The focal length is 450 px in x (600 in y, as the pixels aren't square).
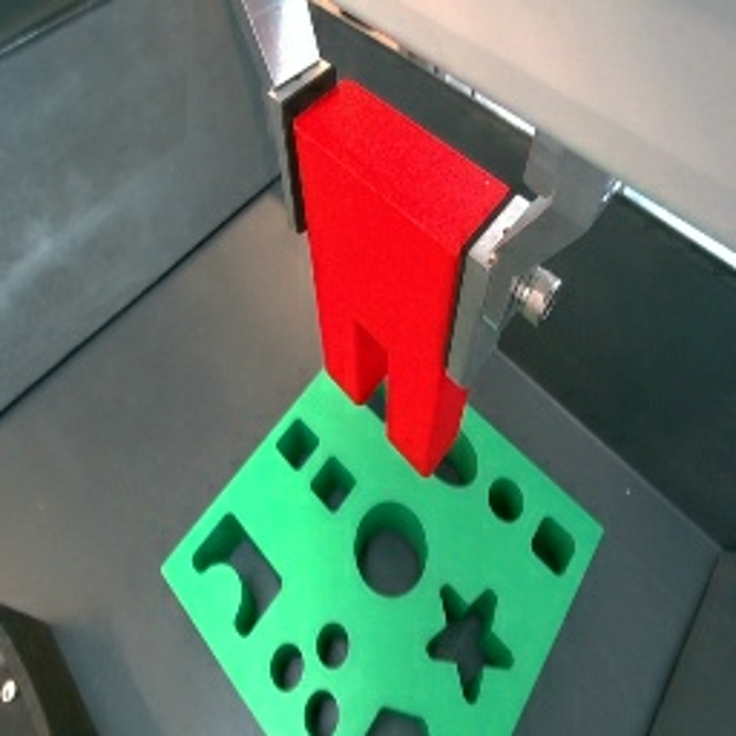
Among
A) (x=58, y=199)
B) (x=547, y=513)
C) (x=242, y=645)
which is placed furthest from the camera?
(x=58, y=199)

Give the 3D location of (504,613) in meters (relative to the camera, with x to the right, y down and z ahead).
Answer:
(0.098, 0.125, 0.302)

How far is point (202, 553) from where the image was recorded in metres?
0.332

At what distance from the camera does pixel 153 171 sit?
48.9 cm

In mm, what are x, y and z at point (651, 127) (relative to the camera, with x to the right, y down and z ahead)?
(41, -25, 63)

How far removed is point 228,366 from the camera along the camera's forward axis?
449mm

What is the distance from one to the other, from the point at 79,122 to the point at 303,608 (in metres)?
0.421

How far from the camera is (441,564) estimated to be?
31.6 cm

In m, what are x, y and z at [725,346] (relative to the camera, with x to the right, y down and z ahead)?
(0.240, -0.011, 0.292)

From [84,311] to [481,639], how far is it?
0.442m

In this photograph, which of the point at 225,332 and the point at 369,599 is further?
the point at 225,332

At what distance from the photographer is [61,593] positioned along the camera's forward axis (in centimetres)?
36.0

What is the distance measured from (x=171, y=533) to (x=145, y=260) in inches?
9.21

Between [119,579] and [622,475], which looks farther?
[622,475]

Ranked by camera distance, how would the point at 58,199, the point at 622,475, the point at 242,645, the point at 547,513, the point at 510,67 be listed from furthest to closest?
the point at 58,199, the point at 622,475, the point at 547,513, the point at 242,645, the point at 510,67

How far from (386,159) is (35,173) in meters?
0.460

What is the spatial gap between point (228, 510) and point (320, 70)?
0.866 ft

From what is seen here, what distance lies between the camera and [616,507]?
0.380 metres

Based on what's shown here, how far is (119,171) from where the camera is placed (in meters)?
0.473

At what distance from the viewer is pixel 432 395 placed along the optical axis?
148 millimetres

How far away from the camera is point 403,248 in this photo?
0.121 meters

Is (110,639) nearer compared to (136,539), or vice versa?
(110,639)

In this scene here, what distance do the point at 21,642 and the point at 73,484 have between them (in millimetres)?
118
